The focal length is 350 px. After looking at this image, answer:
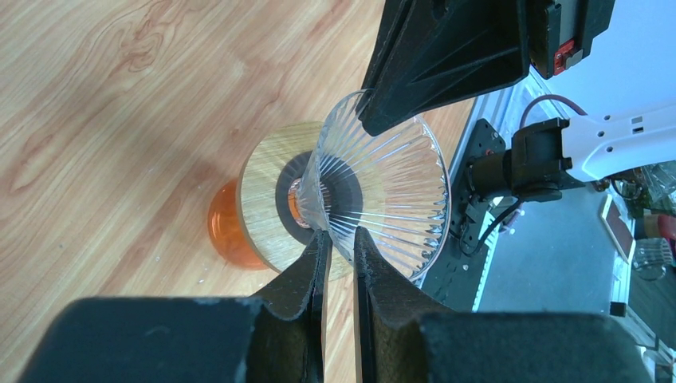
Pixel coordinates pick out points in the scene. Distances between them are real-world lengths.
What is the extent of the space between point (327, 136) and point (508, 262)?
0.47 metres

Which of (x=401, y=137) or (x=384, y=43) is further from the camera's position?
(x=401, y=137)

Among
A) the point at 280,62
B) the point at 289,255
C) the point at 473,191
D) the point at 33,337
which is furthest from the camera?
the point at 473,191

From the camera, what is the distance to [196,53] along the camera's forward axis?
325mm

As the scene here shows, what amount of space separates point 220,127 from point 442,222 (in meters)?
0.23

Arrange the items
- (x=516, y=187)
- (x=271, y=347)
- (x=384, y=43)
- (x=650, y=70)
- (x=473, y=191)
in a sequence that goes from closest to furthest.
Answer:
(x=271, y=347)
(x=384, y=43)
(x=516, y=187)
(x=473, y=191)
(x=650, y=70)

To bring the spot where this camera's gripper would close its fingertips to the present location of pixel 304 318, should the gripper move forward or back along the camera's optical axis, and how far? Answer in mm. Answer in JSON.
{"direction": "back", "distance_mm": 89}

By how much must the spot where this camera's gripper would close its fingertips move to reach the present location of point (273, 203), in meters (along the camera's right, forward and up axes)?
(-0.039, 0.045, 0.012)

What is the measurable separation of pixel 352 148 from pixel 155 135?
0.20 metres

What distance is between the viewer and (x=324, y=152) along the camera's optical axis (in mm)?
183

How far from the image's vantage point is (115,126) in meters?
0.28

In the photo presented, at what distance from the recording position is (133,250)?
0.905ft

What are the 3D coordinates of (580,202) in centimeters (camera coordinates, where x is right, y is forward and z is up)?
(48.2, 69.5, -1.5)

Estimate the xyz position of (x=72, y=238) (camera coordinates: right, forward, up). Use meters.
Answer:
(-0.204, 0.256, -0.033)

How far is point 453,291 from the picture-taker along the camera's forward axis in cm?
45.8

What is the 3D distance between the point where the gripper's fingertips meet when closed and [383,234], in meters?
0.05

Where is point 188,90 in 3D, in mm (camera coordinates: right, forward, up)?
(-144, 316, 96)

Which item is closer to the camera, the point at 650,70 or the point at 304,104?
the point at 304,104

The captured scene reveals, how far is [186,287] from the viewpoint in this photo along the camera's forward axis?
0.29 m

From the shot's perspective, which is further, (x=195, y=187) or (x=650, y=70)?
(x=650, y=70)

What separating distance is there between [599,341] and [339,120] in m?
0.15

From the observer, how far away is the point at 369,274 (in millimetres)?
94

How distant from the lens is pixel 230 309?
3.3cm

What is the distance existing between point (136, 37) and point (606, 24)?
0.34 metres

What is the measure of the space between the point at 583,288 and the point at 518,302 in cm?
21.9

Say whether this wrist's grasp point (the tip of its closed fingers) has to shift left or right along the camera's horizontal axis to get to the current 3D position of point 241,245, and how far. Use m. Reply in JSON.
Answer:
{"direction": "left", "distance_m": 0.094}

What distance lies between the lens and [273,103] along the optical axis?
1.185 ft
